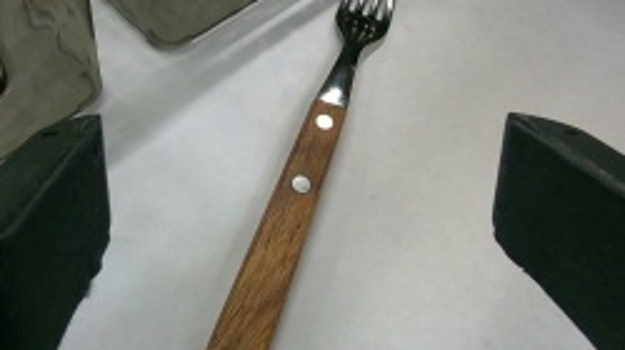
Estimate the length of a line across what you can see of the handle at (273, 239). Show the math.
True span ~ 1.4 cm
Edge pixels: (256, 233), (300, 249)
Apparent span = sqrt((300 - 256)**2 + (249 - 233)**2) = 47 px
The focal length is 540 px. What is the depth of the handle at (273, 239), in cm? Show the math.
Distance = focal length * true span / apparent span = 540 * 1.4 / 47 = 16.1 cm
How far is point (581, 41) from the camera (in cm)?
25.7
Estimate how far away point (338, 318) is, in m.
0.164
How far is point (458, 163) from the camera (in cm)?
20.4
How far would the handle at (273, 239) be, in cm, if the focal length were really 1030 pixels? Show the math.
Distance = focal length * true span / apparent span = 1030 * 1.4 / 47 = 30.7 cm
